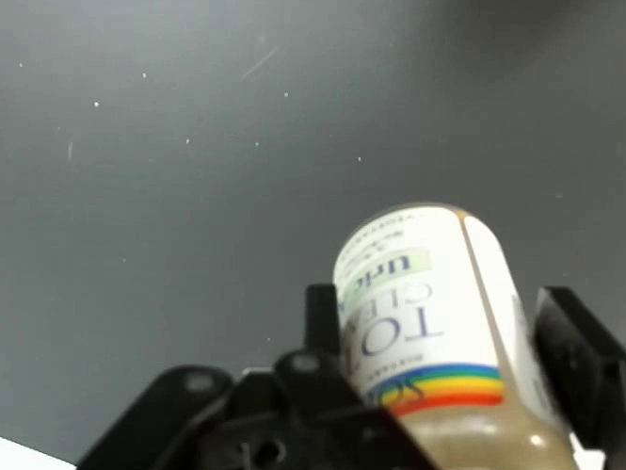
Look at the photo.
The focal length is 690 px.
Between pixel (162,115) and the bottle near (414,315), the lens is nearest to the bottle near (414,315).
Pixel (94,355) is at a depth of 469 mm.
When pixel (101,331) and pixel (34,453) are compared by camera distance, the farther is pixel (34,453).
